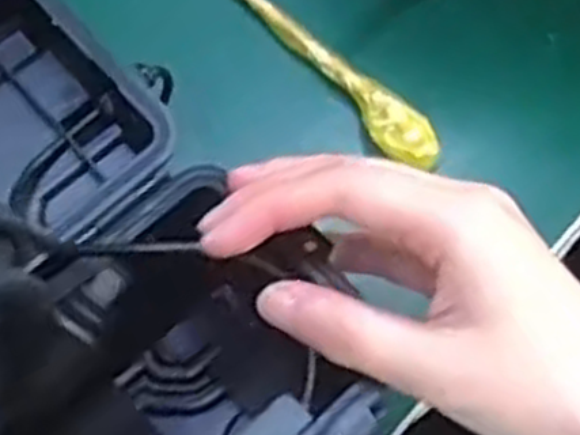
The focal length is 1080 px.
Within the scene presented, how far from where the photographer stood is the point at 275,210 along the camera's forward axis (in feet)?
1.081

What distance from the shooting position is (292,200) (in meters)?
0.330

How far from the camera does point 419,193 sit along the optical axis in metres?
0.324

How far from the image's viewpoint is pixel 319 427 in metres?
0.330

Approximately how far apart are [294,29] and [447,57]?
0.079m

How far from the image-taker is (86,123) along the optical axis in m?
0.406

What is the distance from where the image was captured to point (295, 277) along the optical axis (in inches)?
13.72

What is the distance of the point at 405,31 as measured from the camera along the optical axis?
0.503m

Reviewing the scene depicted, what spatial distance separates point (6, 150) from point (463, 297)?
0.180 meters

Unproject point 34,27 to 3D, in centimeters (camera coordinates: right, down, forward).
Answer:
(-10.0, -7.4, 41.5)

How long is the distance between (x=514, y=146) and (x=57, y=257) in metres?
0.243

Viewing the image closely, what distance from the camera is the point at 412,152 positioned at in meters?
0.449

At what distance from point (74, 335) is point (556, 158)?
0.277m

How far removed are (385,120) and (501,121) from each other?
7.7cm

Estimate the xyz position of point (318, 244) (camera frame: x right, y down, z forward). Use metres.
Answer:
(0.009, 0.008, 0.360)

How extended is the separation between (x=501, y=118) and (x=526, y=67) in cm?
2.7

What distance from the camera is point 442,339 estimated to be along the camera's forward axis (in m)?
0.325

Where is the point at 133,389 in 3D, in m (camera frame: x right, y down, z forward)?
(-0.059, 0.064, 0.414)
